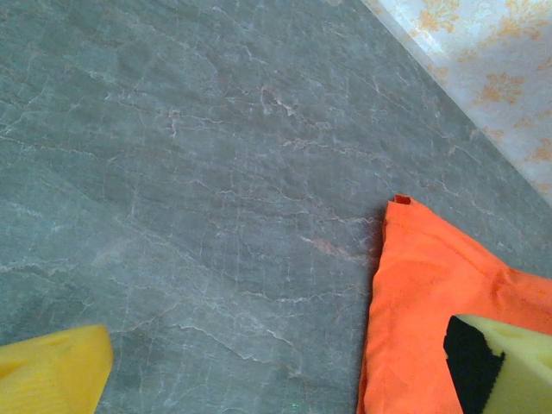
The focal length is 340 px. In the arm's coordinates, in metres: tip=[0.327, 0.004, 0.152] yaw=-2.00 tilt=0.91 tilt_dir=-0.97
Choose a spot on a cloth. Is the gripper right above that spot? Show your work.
Cloth: at (435, 275)
Spot straight below the gripper: (153, 322)
Error right in the picture ≈ 0.259 m
Error up in the picture ≈ 0.036 m
Picture right, in the arm's axes = (cos(yaw), sin(yaw)) = (cos(-2.00), sin(-2.00)) = (-0.416, -0.909)
Picture up, in the arm's axes = (-sin(yaw), cos(yaw)) = (0.909, -0.416)
Move = error right × picture right + error up × picture up = 0.259 × (-0.416, -0.909) + 0.036 × (0.909, -0.416) = (-0.075, -0.250) m
Goal = tip + move = (0.327, 0.004) + (-0.075, -0.250) = (0.252, -0.246) m
Distance to move = √((-0.075)² + (-0.250)²) = 0.261 m
Lined up (within 0.02 m)? 0.261 ≥ 0.02, so no
